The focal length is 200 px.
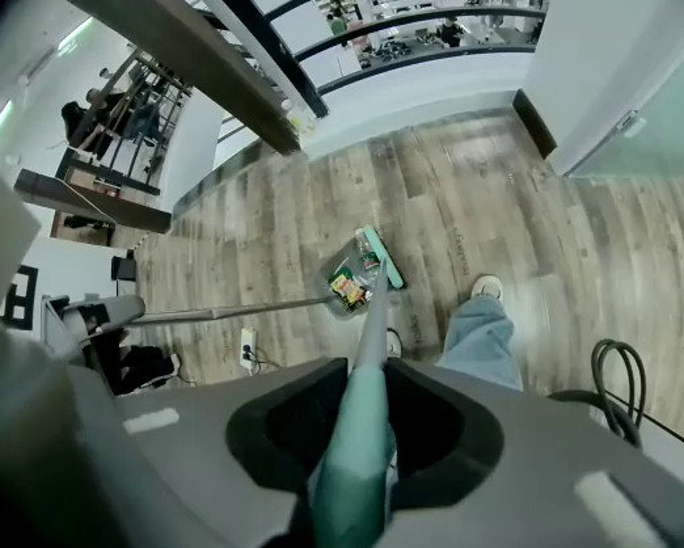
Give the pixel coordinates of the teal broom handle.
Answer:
(354, 455)

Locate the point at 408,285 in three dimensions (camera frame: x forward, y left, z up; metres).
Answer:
(0.685, -0.236, -0.041)

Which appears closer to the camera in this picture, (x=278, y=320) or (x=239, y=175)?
(x=278, y=320)

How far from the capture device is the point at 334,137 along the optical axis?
2.499 feet

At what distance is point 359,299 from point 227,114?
3312 millimetres

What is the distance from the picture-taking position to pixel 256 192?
1019mm

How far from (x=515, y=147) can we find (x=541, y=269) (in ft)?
1.646

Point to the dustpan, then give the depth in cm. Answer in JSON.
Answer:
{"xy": [345, 285], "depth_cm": 77.3}

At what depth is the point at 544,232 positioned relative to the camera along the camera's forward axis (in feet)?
1.601

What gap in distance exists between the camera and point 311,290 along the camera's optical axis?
842 millimetres

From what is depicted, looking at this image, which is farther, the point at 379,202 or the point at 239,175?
the point at 239,175

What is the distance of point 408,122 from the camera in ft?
2.261

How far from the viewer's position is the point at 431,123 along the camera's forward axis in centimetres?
66.7

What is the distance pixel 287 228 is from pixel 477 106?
1024mm

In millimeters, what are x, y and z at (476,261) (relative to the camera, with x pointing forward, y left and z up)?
(592, -462, 40)

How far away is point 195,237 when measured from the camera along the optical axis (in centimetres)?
124.4

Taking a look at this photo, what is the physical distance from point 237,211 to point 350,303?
84.5 cm

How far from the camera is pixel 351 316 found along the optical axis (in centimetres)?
76.5

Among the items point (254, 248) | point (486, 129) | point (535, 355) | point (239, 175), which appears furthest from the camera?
point (239, 175)
